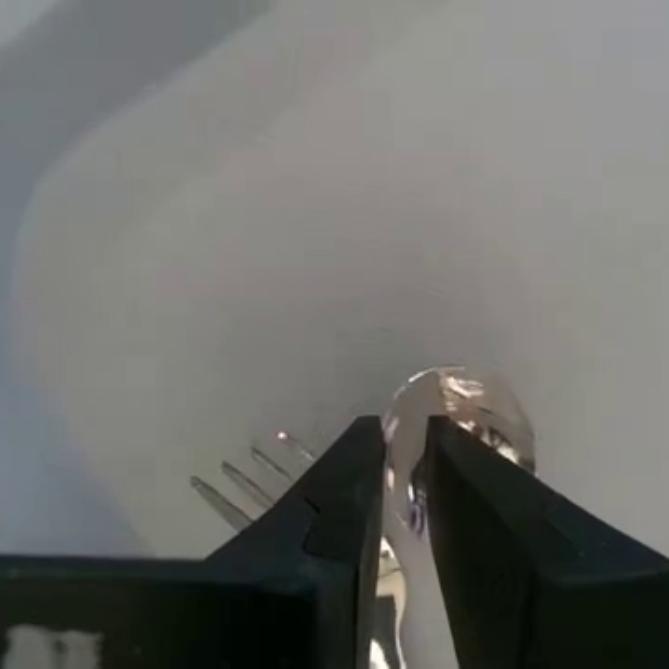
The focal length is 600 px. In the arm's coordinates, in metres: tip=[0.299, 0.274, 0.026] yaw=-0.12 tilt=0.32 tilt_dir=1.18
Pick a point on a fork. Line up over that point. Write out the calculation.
Fork: pixel (274, 474)
Going straight down, the gripper lands at: (370, 415)
Gap right in the image ≈ -0.023 m
Gap up in the image ≈ -0.014 m
Image right, in the arm's axes = (cos(yaw), sin(yaw)) = (cos(-0.12), sin(-0.12)) = (0.993, -0.120)
Image up, in the arm's axes = (-sin(yaw), cos(yaw)) = (0.120, 0.993)
Move = gap right · image right + gap up · image up = -0.023 · (0.993, -0.120) + (-0.014) · (0.120, 0.993) = (-0.025, -0.011) m
New position = tip + move = (0.299, 0.274) + (-0.025, -0.011) = (0.274, 0.263) m
Distance to move = √((-0.025)² + (-0.011)²) = 0.027 m
Lined up already (within 0.02 m)? 0.027 ≥ 0.02, so no
